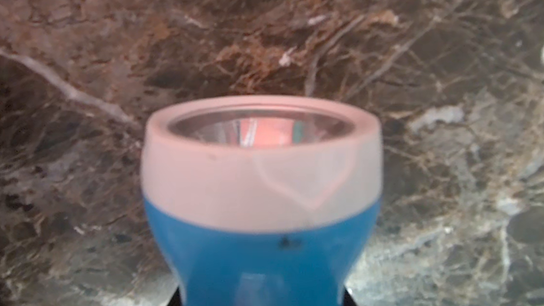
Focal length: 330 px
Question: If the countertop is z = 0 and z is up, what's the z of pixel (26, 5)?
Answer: 0 millimetres.

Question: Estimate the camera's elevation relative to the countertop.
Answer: 92 millimetres.

